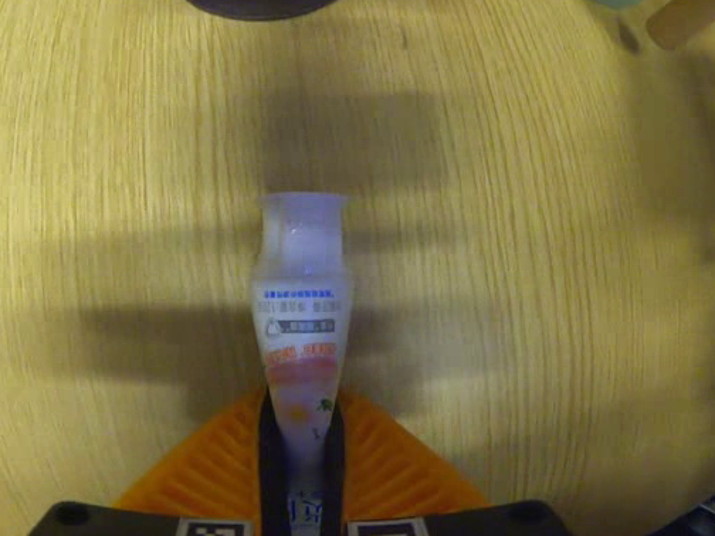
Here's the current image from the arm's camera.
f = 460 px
**Question:** Please report the distance between the lens and the spot at pixel (481, 211). Answer in a sentence.
**Answer:** The range from the camera to the spot at pixel (481, 211) is 148 millimeters.

**Question:** Please report the distance between the lens and the spot at pixel (632, 350). Answer in a sentence.
**Answer:** The range from the camera to the spot at pixel (632, 350) is 161 millimeters.

**Question:** Please report the distance between the lens and the spot at pixel (214, 243). Answer in a sentence.
**Answer:** The range from the camera to the spot at pixel (214, 243) is 134 millimeters.

**Question:** Please report the distance between the lens and the spot at pixel (200, 179). Answer in a sentence.
**Answer:** The range from the camera to the spot at pixel (200, 179) is 132 millimeters.

**Question:** Please report the distance between the lens and the spot at pixel (216, 268). Answer in a sentence.
**Answer:** The range from the camera to the spot at pixel (216, 268) is 135 millimeters.

**Question:** Please report the distance between the lens and the spot at pixel (492, 44). Answer in a sentence.
**Answer:** The range from the camera to the spot at pixel (492, 44) is 146 millimeters.

**Question:** How far is the spot at pixel (481, 211) from the spot at pixel (200, 179)? Answer in a sentence.
**Answer:** The Euclidean distance from the spot at pixel (481, 211) to the spot at pixel (200, 179) measures 93 millimeters.

**Question:** The spot at pixel (548, 359) is less than 330 millimeters from camera, true? Answer yes or no.
**Answer:** Yes.

